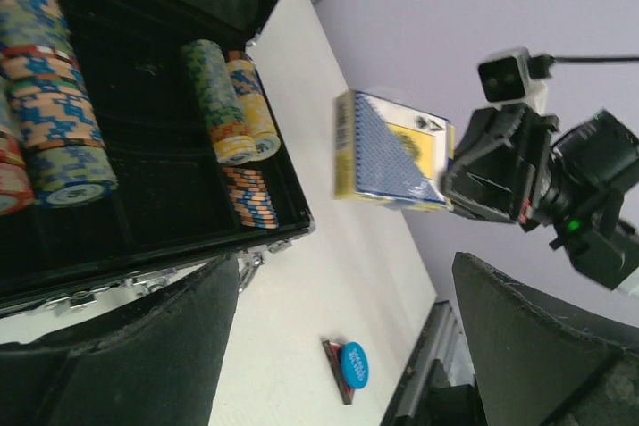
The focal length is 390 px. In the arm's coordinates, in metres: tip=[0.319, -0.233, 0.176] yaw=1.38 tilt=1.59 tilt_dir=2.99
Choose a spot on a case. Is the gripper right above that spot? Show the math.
Case: at (46, 254)
Going straight down, the gripper lands at: (99, 357)
Offset right in the picture ≈ -0.057 m
Offset up in the picture ≈ 0.027 m
Picture right, in the arm's axes = (cos(yaw), sin(yaw)) = (cos(1.38), sin(1.38)) = (0.190, 0.982)
Picture up, in the arm's axes = (-sin(yaw), cos(yaw)) = (-0.982, 0.190)
Move = offset right · picture right + offset up · picture up = -0.057 · (0.190, 0.982) + 0.027 · (-0.982, 0.190) = (-0.037, -0.051) m
Goal = tip + move = (0.319, -0.233) + (-0.037, -0.051) = (0.282, -0.284) m
Distance to move = √((-0.037)² + (-0.051)²) = 0.063 m
Lined up (within 0.02 m)? 0.063 ≥ 0.02, so no
